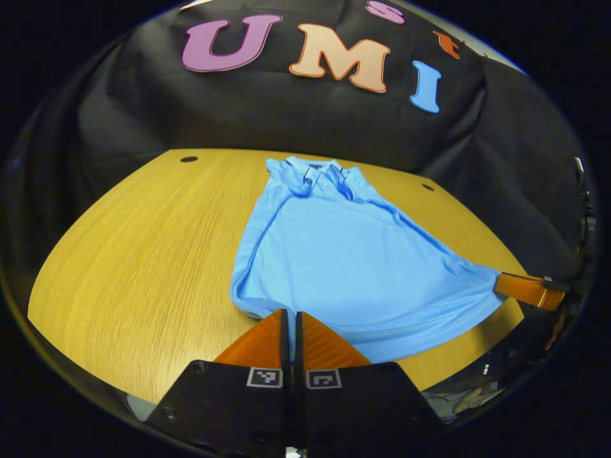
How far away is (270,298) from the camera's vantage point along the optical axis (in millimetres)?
205

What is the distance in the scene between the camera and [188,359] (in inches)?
4.94

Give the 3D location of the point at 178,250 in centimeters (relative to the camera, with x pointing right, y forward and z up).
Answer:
(-16.8, 23.1, -3.3)

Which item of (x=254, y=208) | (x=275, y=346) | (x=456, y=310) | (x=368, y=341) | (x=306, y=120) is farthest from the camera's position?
(x=306, y=120)

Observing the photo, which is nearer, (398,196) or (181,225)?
(181,225)

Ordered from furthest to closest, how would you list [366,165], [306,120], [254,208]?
1. [366,165]
2. [306,120]
3. [254,208]

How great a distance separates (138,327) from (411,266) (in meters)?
0.371

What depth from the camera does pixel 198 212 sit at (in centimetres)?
30.8

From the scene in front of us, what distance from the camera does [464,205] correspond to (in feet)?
2.126

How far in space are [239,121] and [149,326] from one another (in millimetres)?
647

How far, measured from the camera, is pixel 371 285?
242 mm

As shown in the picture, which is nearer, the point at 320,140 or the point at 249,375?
the point at 249,375

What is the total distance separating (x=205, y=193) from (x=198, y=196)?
0.018 meters

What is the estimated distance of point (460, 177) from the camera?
64.2cm

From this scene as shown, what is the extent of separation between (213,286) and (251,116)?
58.5cm

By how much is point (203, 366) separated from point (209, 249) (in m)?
0.206

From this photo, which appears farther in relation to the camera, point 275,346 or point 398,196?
point 398,196

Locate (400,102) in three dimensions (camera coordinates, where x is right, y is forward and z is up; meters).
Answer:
(0.337, 0.522, 0.503)

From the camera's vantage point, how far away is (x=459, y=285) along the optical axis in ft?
0.815

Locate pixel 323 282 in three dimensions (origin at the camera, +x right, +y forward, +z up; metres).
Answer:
(0.022, 0.236, -0.073)

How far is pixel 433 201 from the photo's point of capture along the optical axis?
1.804ft

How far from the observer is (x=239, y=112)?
51.6 centimetres

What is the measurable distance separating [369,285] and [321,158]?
1.810 feet
